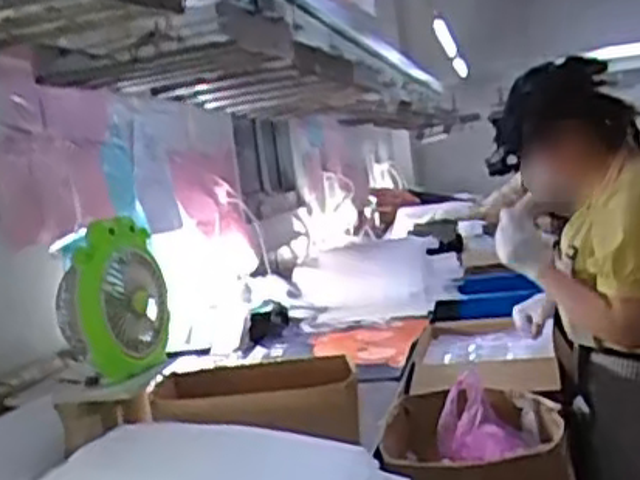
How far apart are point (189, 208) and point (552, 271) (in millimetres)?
1290

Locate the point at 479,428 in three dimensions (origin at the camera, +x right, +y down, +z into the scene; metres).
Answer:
(0.240, 0.283, 1.365)

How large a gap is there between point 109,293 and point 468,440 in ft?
2.229

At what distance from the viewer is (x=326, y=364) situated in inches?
57.80

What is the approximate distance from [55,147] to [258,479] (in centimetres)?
115.4

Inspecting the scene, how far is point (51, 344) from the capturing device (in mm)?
1759

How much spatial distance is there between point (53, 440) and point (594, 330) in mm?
1273

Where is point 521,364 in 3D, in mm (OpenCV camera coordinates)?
(429, 266, 1938)

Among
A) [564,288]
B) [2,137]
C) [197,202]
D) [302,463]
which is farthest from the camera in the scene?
[197,202]

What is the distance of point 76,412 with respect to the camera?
5.081 ft

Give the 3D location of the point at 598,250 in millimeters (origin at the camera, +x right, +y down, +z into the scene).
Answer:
(541, 20, 1773)

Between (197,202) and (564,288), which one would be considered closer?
(564,288)

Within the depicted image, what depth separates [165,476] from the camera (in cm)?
107.9

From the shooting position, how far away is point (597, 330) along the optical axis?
210.8 cm

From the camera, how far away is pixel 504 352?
209.4cm

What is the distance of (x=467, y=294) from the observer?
284.3cm

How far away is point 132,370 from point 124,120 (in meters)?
1.058

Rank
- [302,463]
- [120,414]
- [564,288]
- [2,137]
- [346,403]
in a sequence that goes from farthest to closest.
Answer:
[564,288] → [2,137] → [120,414] → [346,403] → [302,463]

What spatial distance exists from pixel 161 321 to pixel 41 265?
0.891 feet

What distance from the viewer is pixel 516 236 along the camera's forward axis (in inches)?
78.79

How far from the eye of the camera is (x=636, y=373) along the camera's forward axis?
1.856 meters

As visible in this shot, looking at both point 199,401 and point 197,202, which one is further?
point 197,202
